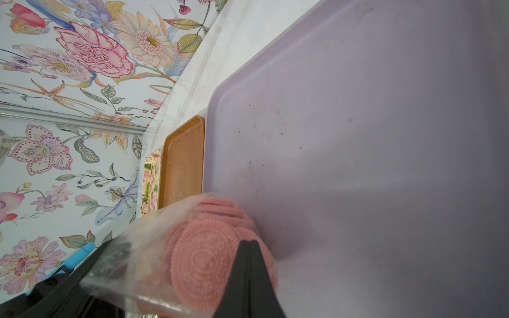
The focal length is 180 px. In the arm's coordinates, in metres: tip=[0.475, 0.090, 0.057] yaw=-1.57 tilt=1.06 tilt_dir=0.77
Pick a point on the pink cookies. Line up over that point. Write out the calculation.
Pink cookies: at (203, 261)
Going straight down, the gripper lands at: (295, 242)
Offset right in the image ≈ -0.012 m
Offset up in the image ≈ -0.003 m
Image right, in the arm's axes = (cos(yaw), sin(yaw)) = (cos(-1.57), sin(-1.57)) = (0.001, -1.000)
Image up, in the arm's axes = (-sin(yaw), cos(yaw)) = (1.000, 0.001)
Move = offset right × image right + offset up × image up = -0.012 × (0.001, -1.000) + (-0.003) × (1.000, 0.001) = (-0.003, 0.012) m
Goal = tip + move = (0.475, 0.090) + (-0.003, 0.012) = (0.472, 0.102) m
Length of the move = √((-0.003)² + 0.012²) = 0.012 m
Lined up before moving (within 0.02 m)? 0.012 < 0.02, so yes
